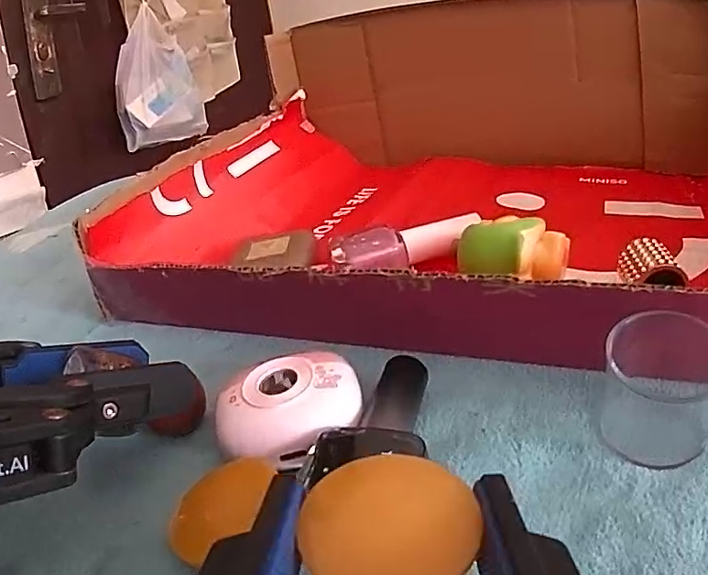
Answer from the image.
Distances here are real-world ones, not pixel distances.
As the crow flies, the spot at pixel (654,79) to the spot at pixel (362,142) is 245 mm.
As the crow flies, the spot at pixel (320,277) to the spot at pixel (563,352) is 95 mm.
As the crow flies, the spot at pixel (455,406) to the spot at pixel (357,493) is 92 mm.
